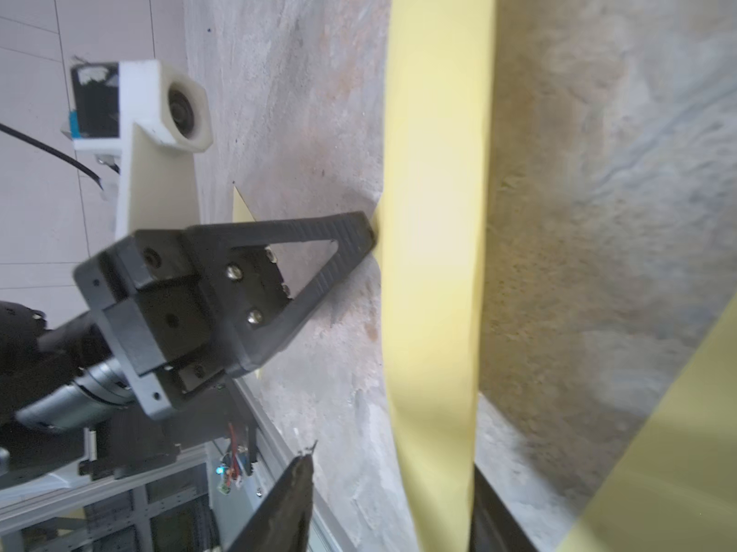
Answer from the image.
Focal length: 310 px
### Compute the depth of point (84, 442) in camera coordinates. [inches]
7.5 in

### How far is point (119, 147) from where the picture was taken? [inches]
6.0 in

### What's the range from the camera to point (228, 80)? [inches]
14.1 in

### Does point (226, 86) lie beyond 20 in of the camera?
No

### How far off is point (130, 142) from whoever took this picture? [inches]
5.7 in

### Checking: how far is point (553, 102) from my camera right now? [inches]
3.3 in

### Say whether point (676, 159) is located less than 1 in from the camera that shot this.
No

